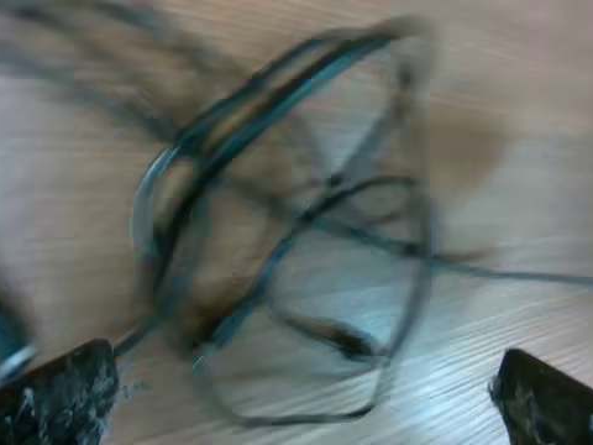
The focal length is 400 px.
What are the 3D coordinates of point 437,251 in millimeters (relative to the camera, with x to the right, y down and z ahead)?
(78, 16, 218)

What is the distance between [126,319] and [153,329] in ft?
0.035

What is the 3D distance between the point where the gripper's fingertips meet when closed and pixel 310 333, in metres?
0.091

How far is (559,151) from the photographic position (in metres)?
0.263

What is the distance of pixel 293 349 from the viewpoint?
0.181 meters

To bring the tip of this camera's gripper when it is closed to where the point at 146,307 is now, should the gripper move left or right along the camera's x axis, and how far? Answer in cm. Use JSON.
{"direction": "left", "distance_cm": 5.7}

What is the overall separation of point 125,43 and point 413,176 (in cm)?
13.7

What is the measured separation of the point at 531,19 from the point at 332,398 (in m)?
0.239

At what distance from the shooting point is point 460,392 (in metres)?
0.253

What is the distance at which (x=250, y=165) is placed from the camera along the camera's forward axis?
0.156 metres

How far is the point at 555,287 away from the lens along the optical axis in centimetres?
29.1

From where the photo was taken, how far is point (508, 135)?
23.2 centimetres

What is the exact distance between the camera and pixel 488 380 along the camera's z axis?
0.267 meters

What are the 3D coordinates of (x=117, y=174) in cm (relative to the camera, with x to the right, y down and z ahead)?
(-5.9, -1.6, 13.4)

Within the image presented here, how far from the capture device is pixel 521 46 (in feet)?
0.739

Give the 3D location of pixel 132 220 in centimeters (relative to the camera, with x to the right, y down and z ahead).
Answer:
(-5.6, -0.1, 13.9)

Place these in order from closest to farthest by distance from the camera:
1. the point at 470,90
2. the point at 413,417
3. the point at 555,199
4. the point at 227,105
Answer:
the point at 227,105 → the point at 470,90 → the point at 413,417 → the point at 555,199

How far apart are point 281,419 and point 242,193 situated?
10.7 cm

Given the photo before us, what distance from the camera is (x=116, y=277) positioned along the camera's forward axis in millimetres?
139

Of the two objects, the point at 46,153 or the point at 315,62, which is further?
the point at 315,62

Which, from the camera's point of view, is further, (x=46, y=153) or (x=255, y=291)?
(x=255, y=291)

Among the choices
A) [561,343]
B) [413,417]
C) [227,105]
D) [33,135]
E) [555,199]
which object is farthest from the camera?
[561,343]

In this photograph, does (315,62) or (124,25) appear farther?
(315,62)

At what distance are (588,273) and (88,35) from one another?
37.2cm

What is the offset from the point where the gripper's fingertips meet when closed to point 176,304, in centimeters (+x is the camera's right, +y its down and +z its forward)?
(-4.8, -0.3, 5.6)

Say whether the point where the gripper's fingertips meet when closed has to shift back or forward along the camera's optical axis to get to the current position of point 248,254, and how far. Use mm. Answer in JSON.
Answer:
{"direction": "forward", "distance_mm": 67}

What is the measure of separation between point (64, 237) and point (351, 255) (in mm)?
116
